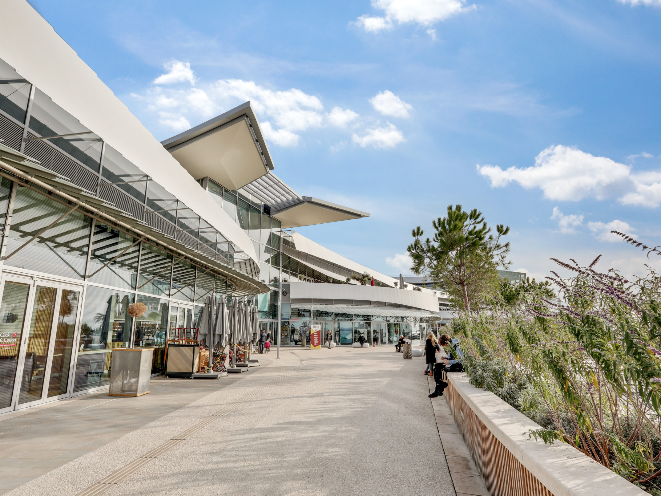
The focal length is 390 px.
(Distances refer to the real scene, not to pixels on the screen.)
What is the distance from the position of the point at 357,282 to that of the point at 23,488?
1791 inches

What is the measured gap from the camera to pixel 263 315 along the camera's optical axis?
2749 cm

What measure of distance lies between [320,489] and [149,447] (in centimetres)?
228

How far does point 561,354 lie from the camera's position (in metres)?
2.99

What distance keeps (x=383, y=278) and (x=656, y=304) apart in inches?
2141

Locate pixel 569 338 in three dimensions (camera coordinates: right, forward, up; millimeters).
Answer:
(1954, 3284, -744)

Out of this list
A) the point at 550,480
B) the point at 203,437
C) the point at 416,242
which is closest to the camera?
the point at 550,480

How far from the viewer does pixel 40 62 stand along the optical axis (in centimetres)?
662

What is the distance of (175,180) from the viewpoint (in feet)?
41.9

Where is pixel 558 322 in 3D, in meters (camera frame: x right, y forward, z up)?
(1.68, 2.96, -0.55)

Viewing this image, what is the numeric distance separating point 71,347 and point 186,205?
21.9ft

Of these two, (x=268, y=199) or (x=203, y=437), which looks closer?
(x=203, y=437)

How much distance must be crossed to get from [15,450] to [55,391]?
313 cm

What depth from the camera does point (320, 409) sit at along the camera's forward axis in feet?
21.9

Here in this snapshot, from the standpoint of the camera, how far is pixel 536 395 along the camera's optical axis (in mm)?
3847

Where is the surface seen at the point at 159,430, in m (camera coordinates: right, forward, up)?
(-2.34, 5.16, -2.49)

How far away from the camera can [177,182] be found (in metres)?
13.0

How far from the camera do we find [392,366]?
14457mm

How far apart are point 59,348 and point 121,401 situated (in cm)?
150

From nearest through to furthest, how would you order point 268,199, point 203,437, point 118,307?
point 203,437
point 118,307
point 268,199

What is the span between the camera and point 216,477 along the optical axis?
11.7 ft

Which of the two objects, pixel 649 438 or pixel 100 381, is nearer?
pixel 649 438

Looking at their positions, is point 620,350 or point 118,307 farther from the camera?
point 118,307
